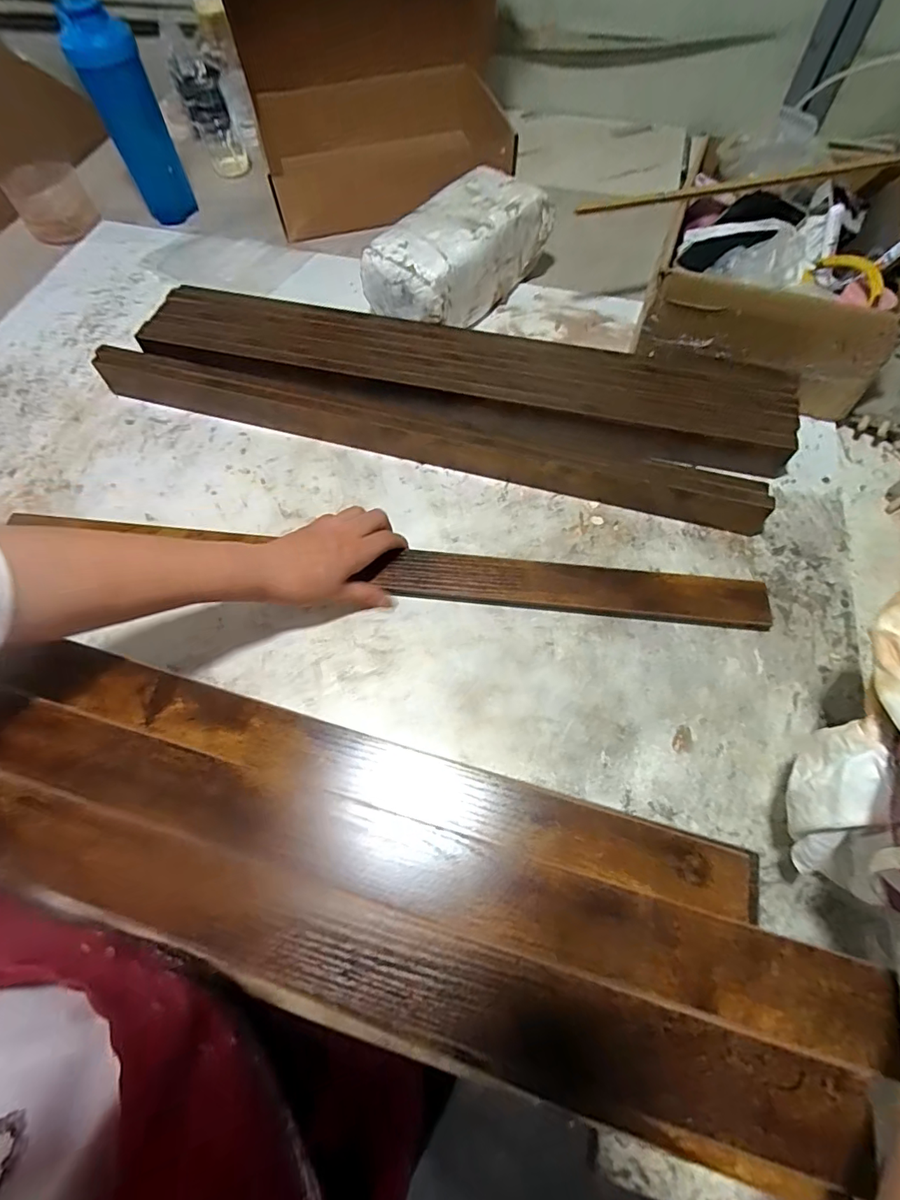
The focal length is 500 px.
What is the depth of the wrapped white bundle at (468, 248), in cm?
62.6
